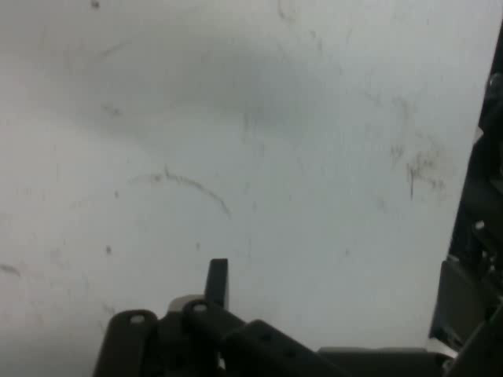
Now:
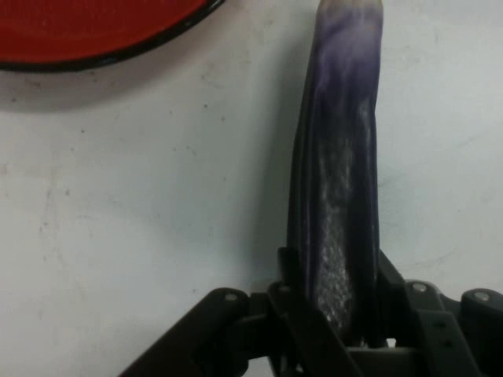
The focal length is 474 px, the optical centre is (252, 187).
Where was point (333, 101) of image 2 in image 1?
out of view
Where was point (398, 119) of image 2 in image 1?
out of view
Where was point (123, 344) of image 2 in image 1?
out of view
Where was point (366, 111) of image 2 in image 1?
out of view
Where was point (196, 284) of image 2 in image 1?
out of view
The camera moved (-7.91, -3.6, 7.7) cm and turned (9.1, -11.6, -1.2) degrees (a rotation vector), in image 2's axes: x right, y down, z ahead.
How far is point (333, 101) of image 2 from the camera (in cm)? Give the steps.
Same point in image 1: out of view, so can't triangulate
Depth by eye ~ 17.0 cm
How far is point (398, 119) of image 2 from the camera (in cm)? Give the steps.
Same point in image 1: out of view, so can't triangulate
Depth by eye ~ 22.2 cm
